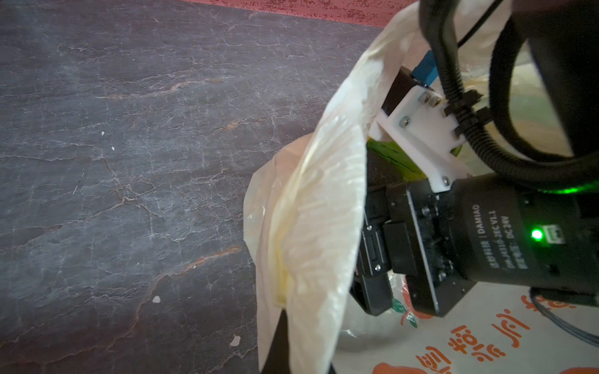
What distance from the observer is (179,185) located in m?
0.247

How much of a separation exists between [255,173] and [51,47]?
15.03 inches

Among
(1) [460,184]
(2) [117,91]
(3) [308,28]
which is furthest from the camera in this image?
(3) [308,28]

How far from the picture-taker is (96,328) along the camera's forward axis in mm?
174

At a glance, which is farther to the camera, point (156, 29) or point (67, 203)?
point (156, 29)

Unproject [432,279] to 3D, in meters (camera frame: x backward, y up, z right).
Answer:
(-0.103, -0.043, 0.066)

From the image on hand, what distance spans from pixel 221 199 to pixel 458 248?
0.221 meters

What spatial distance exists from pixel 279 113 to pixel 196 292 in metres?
0.251

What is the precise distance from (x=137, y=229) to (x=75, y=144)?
13.9cm

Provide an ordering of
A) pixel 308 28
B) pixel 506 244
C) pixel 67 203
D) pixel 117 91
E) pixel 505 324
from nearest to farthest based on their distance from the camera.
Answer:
pixel 506 244 → pixel 505 324 → pixel 67 203 → pixel 117 91 → pixel 308 28

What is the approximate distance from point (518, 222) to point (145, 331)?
261mm

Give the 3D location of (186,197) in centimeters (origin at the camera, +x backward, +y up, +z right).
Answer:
(-24.2, -1.3, -12.8)

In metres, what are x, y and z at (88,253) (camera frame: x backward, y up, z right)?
(-0.199, -0.060, -0.199)

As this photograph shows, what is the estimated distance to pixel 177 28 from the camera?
1.319 ft

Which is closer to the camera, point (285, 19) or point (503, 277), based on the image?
point (503, 277)

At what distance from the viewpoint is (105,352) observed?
0.168 metres

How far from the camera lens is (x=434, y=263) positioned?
106 millimetres

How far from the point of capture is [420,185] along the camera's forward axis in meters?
0.114

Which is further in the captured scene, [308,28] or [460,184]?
[308,28]

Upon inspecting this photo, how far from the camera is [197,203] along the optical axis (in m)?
0.241

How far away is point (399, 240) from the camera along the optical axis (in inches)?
4.42

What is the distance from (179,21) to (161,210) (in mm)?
386

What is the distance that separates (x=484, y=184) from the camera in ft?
0.343
